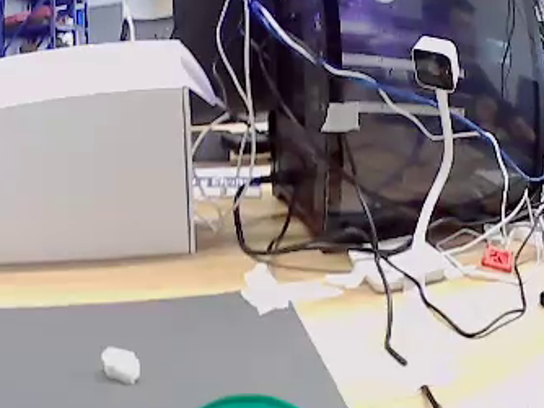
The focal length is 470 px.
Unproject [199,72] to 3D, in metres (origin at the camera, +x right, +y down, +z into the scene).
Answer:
(-0.077, -0.147, 0.496)

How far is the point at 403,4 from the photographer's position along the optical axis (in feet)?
1.515

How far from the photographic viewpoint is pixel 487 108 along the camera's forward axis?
0.547 metres

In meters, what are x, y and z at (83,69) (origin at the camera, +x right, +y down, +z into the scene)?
(-0.195, -0.146, 0.443)

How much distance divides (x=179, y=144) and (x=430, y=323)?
315mm

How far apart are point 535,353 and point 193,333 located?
0.341 m

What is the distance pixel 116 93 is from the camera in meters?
0.438

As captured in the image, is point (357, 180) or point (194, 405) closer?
point (194, 405)

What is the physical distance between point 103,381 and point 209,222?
320 millimetres

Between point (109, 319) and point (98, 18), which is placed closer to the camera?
point (109, 319)

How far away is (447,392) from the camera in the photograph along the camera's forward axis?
0.974ft

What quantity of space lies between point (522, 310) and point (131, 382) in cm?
39.3

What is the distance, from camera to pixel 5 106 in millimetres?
407

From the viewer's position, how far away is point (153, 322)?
39.3 centimetres

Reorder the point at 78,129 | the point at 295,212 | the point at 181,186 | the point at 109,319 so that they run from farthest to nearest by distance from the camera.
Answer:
1. the point at 295,212
2. the point at 181,186
3. the point at 78,129
4. the point at 109,319

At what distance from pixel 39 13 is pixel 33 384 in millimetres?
4403

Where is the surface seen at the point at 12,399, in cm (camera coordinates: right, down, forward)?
(-19.1, 15.0, 27.2)

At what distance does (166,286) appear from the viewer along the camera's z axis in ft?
1.488

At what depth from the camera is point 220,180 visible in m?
0.764

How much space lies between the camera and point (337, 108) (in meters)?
0.473

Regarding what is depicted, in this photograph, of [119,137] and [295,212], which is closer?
[119,137]

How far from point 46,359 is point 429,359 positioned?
0.321m

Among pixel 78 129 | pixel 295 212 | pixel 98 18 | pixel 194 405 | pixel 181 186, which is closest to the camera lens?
pixel 194 405
